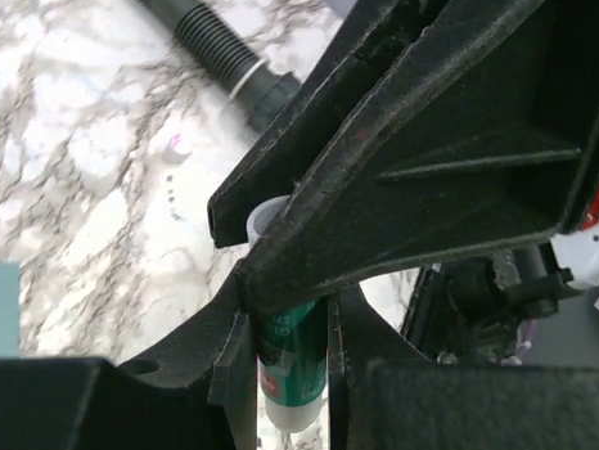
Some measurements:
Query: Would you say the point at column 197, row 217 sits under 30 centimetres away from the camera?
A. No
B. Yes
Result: A.
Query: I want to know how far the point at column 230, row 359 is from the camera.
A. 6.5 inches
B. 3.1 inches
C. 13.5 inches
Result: B.
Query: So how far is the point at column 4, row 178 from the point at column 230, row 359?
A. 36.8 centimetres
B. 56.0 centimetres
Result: A.
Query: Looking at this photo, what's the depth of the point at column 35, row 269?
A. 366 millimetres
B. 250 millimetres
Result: A.
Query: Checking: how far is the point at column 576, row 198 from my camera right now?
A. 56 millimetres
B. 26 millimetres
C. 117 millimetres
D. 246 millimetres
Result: C.
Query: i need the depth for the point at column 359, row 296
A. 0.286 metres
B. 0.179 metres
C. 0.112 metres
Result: C.
